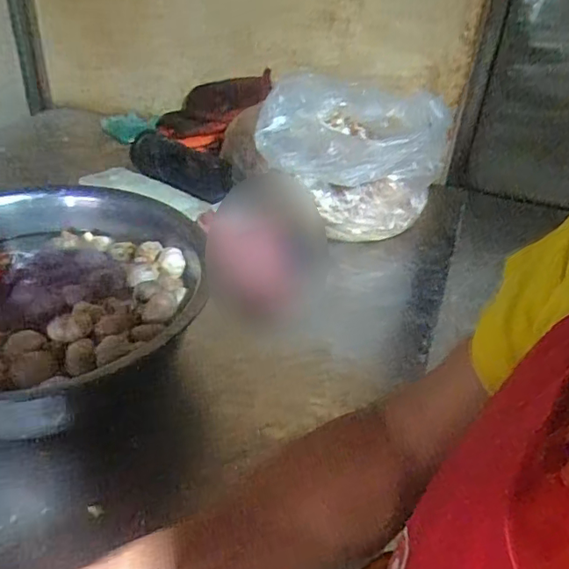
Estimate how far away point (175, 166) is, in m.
1.173
